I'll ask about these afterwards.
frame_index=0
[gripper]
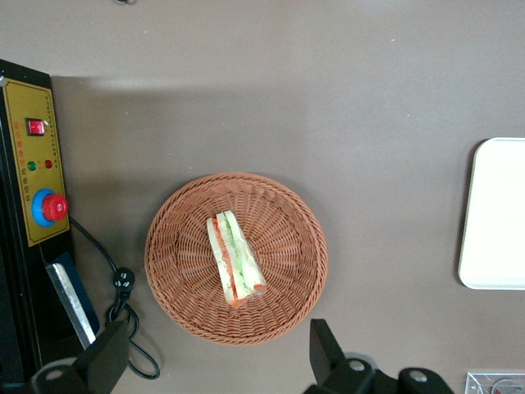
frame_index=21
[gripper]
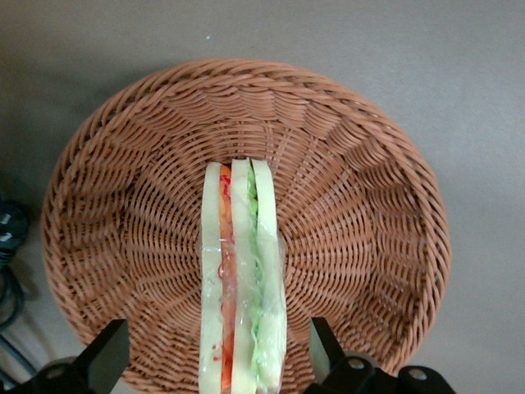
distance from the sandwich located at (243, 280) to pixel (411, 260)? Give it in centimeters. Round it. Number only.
12
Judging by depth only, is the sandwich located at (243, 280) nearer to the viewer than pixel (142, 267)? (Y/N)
Y
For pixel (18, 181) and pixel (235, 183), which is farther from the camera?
pixel (18, 181)
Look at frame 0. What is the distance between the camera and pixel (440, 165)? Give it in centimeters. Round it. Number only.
53
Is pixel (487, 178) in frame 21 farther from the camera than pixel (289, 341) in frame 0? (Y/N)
N
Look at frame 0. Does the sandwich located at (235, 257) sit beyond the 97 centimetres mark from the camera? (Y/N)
N
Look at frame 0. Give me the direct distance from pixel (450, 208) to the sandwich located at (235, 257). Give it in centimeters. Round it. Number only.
38
